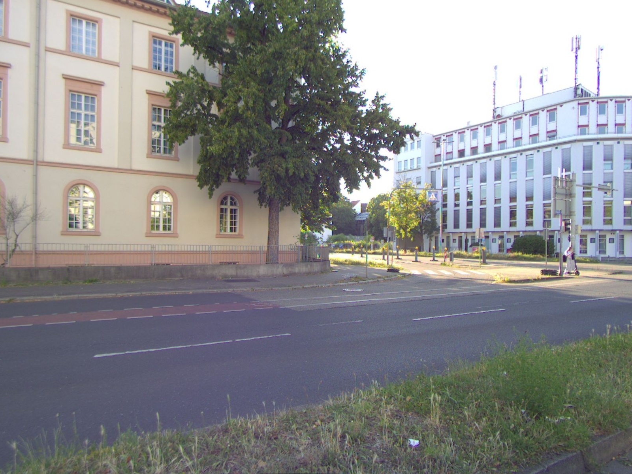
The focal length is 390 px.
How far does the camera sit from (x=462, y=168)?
6798cm

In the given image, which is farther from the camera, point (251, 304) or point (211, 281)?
point (211, 281)

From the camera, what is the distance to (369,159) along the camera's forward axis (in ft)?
60.9

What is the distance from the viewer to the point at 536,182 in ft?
192

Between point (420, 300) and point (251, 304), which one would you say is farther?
point (420, 300)

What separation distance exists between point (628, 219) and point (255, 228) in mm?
55438

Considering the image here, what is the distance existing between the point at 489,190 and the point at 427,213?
397 inches

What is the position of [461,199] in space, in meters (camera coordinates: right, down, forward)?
(24.93, -6.27, 68.05)

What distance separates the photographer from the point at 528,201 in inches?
2349

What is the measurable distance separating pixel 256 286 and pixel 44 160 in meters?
11.3

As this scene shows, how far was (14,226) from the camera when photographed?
16.2 meters

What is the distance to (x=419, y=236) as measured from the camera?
70.4m

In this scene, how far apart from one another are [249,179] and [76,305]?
530 inches

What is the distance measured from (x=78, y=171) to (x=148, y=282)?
24.6 feet

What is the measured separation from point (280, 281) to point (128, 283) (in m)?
5.61

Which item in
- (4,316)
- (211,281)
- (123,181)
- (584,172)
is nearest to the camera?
(4,316)

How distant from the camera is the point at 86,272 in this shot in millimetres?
14043

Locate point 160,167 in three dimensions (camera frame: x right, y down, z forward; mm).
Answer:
(-7863, -3362, 19401)

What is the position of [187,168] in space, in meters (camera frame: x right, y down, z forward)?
(-6.75, -3.42, 20.10)

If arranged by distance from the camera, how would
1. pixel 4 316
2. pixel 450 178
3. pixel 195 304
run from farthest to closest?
pixel 450 178 > pixel 195 304 > pixel 4 316

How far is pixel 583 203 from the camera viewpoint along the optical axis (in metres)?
58.4

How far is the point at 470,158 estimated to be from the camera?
6681 centimetres

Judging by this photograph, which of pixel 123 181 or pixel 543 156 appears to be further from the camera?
pixel 543 156
